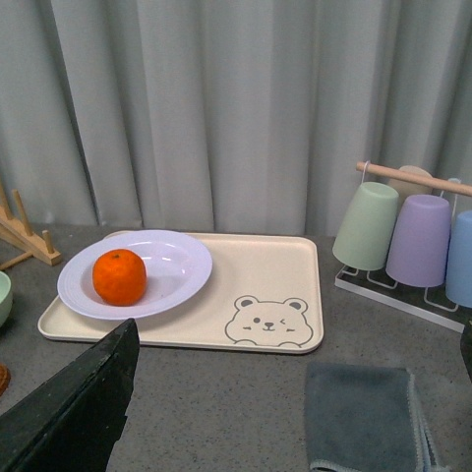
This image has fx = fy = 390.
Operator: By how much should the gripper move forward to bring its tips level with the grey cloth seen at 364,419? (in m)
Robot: It's 0.178 m.
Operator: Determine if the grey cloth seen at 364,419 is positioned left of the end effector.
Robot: no
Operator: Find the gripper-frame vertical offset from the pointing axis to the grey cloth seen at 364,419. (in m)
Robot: It's 0.287 m down in the gripper's frame.
